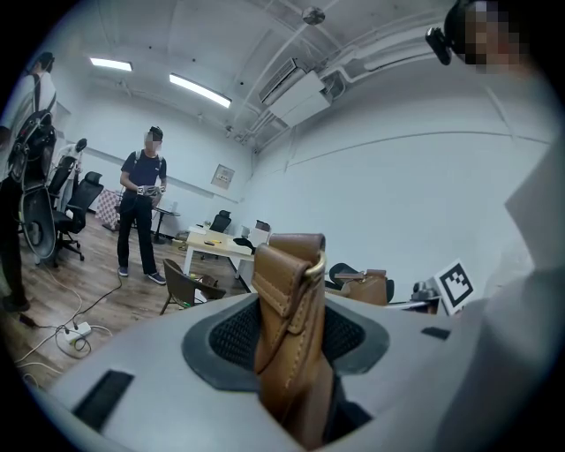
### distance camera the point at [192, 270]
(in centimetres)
200.1 centimetres.

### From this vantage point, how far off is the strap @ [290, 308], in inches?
2.8 inches.

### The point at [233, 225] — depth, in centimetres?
354.3 centimetres.

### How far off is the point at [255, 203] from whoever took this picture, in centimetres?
275.6 centimetres.

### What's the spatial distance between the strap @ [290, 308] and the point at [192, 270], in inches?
102.9 inches.

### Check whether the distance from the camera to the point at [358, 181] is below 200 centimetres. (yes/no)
Yes.

